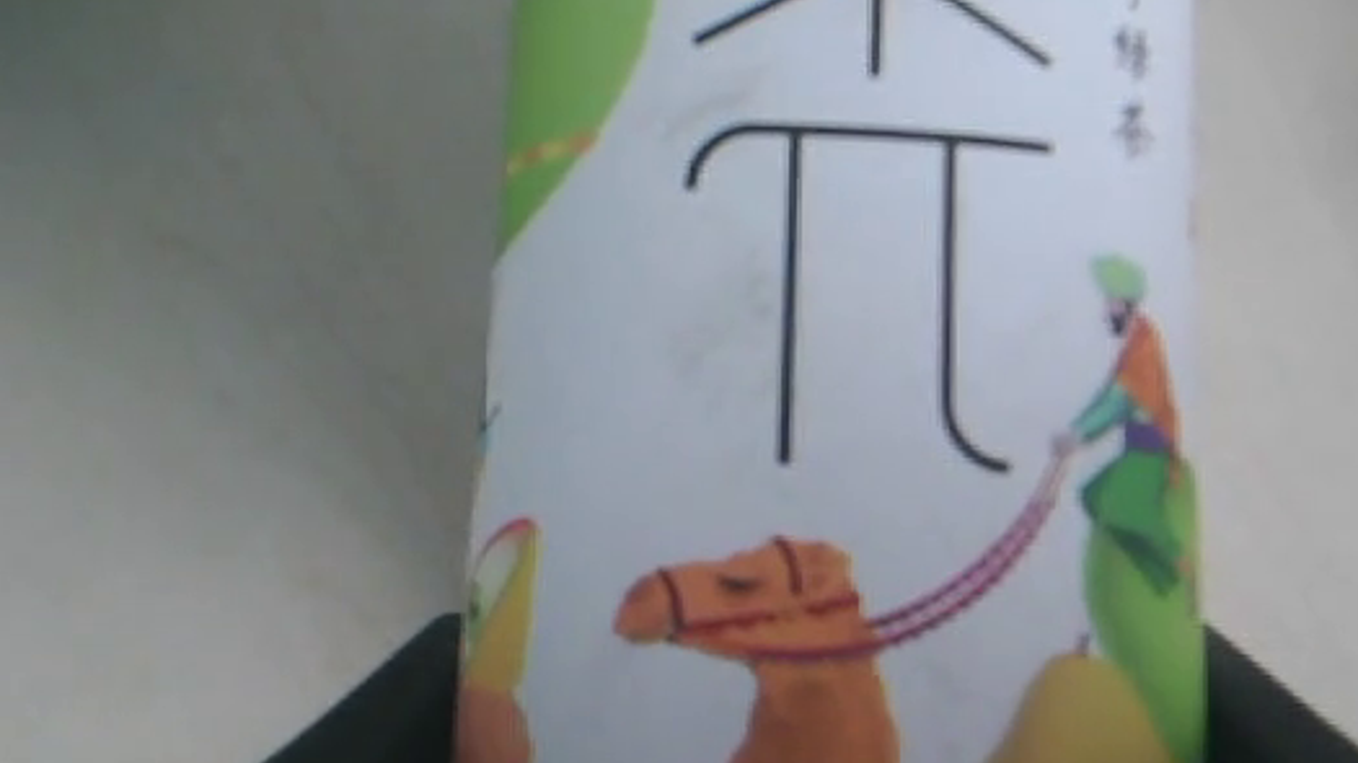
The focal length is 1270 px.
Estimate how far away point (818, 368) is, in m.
0.086
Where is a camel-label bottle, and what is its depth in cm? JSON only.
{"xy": [831, 735], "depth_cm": 8.1}
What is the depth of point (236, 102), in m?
0.151
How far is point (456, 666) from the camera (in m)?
0.103
